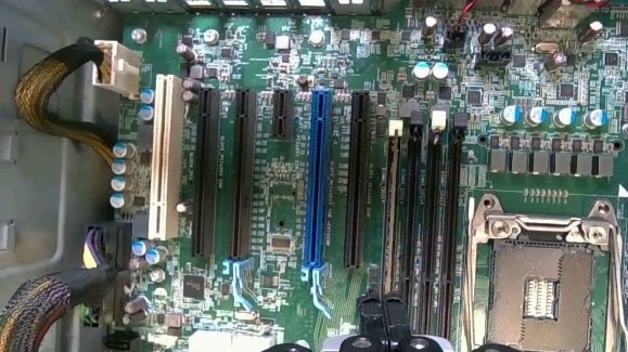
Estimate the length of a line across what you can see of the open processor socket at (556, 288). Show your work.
Actual size ≈ 7.5 cm
Edge pixels: (464, 283), (621, 292)
Apparent size = √((621 − 464)² + (292 − 283)²) = 157 px
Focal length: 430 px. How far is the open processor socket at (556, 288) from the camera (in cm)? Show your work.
Depth = focal length × actual size ÷ apparent size = 430 × 7.5 ÷ 157 = 20.5 cm
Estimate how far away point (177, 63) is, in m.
0.233
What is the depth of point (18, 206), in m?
0.186
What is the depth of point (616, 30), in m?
0.212
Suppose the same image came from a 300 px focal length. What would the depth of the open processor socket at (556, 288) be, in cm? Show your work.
Depth = focal length × actual size ÷ apparent size = 300 × 7.5 ÷ 157 = 14.3 cm
